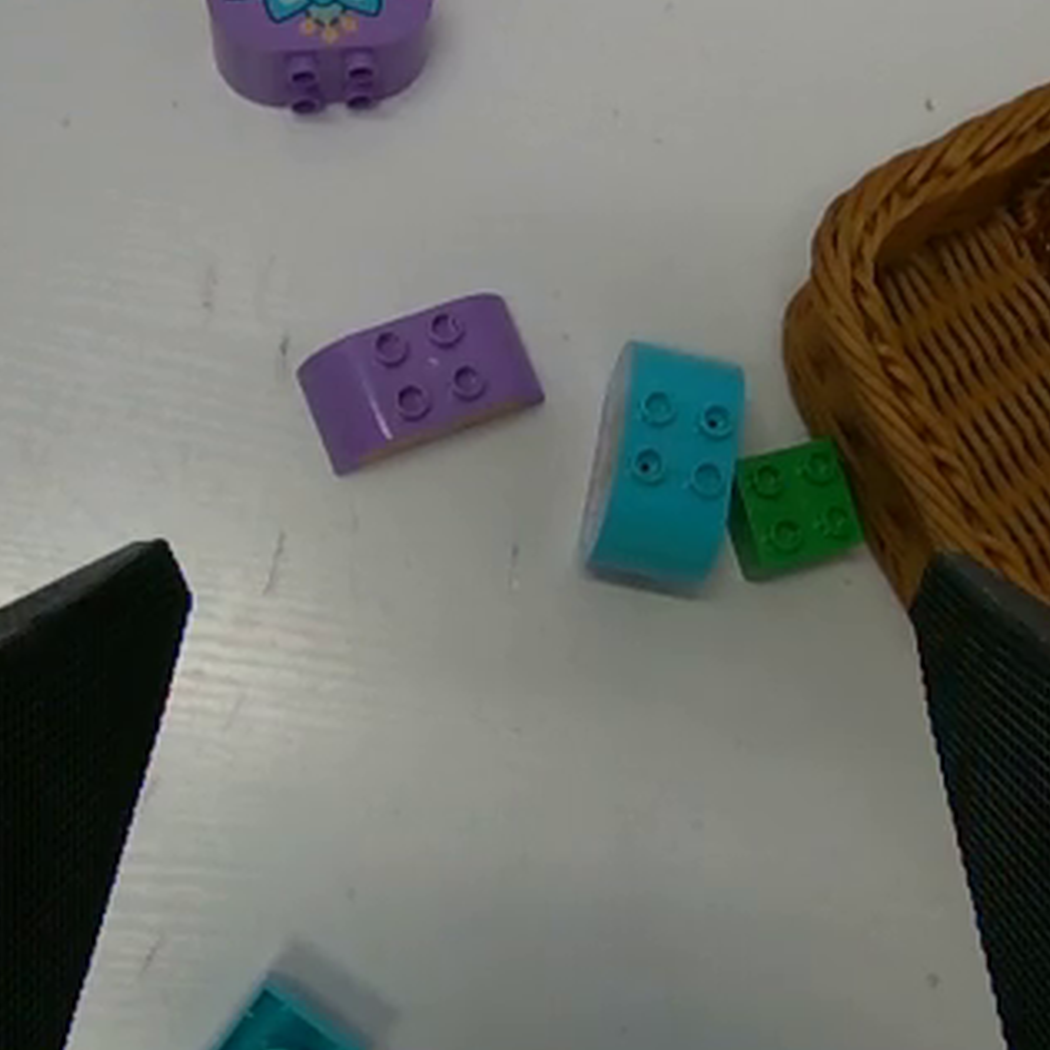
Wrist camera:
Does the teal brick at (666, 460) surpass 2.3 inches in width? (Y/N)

N

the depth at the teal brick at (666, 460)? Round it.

13 inches

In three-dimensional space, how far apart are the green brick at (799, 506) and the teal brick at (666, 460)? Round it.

2 inches

